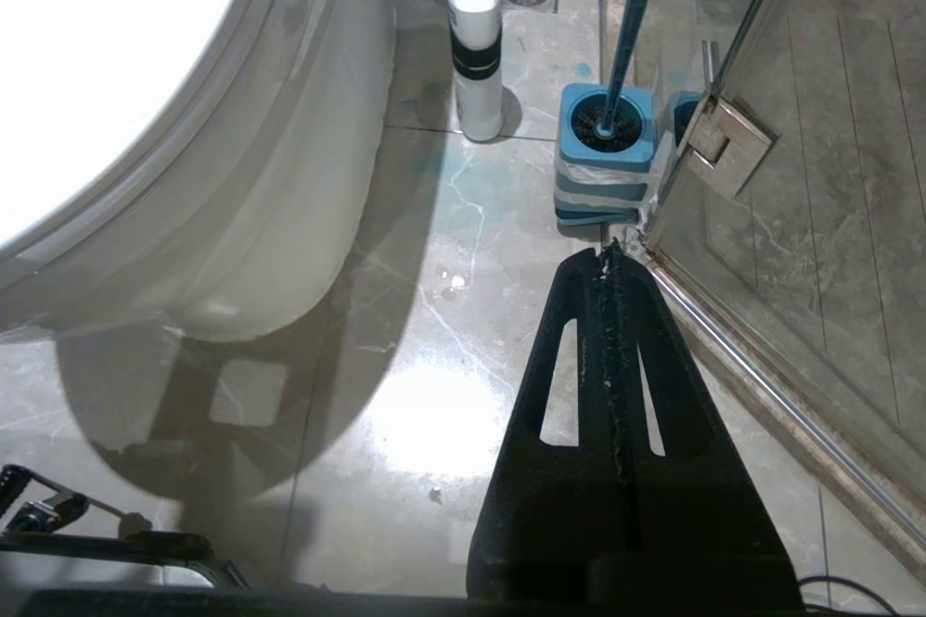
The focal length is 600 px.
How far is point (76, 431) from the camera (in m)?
0.675
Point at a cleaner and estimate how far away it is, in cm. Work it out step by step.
Location: (476, 19)
Endpoints: (452, 53), (500, 51)
Span in pixels = sqrt((500 - 452)**2 + (53 - 51)**2) = 48 px
Physical span ~ 5.4 cm
Depth = focal length * physical span / span in pixels = 600 * 5.4 / 48 = 67.5 cm
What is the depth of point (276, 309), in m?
0.680
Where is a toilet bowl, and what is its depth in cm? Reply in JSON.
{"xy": [166, 88], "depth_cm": 31.8}
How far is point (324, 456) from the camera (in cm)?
67.4
